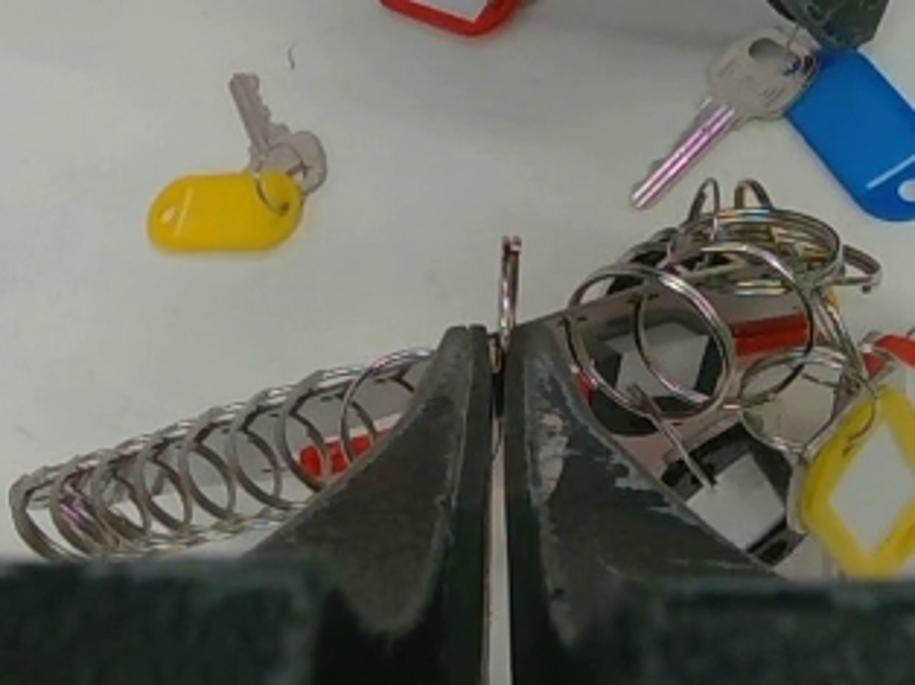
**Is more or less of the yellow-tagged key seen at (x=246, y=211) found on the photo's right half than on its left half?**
Less.

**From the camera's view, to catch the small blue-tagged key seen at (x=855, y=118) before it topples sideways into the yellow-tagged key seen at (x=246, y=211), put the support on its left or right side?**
Left.

